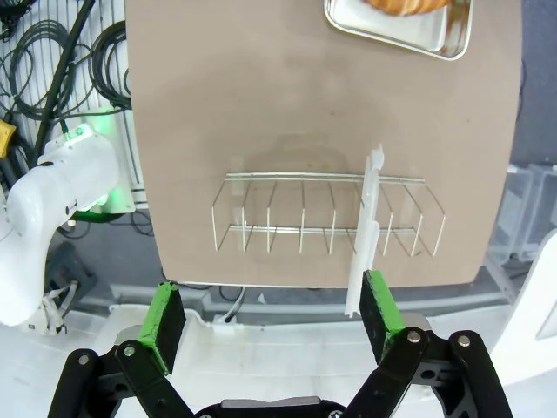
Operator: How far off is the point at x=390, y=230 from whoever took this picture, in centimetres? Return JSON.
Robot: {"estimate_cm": 47.8}
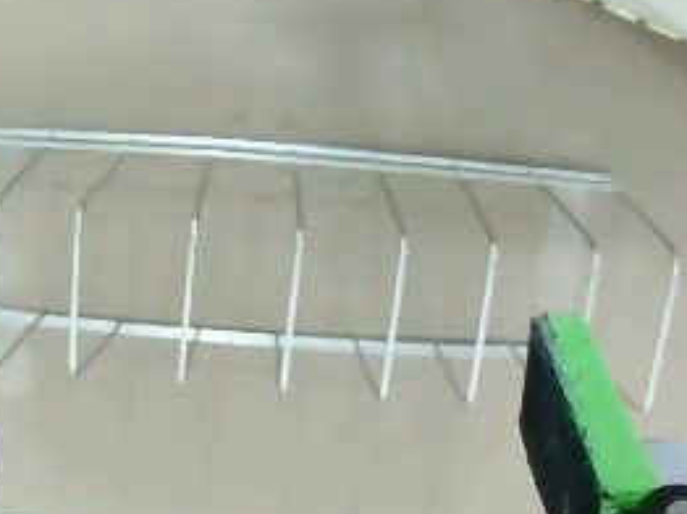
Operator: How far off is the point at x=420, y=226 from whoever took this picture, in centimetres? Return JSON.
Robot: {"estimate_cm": 43.4}
